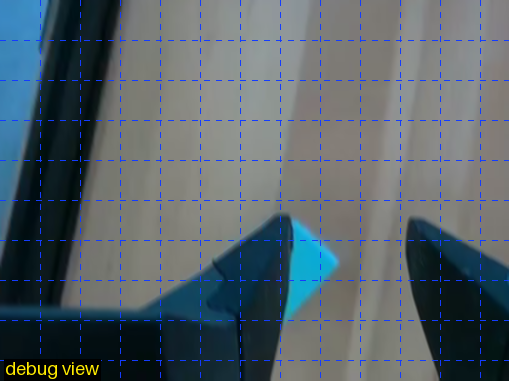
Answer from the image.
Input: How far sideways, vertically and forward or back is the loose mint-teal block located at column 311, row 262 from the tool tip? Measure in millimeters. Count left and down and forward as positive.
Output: (12, 53, 67)
